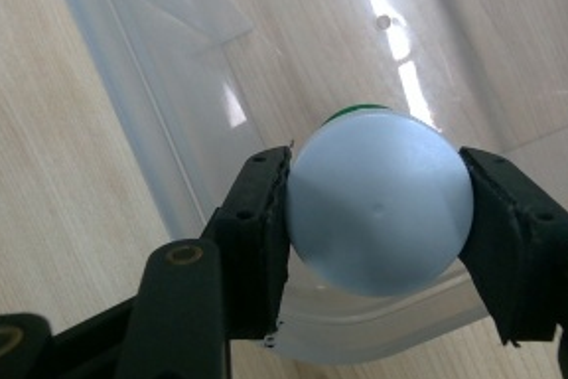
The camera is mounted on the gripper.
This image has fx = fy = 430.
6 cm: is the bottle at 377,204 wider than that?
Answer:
No.
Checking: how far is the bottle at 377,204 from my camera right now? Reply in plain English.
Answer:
In camera coordinates, the bottle at 377,204 has a depth of 3.4 in.
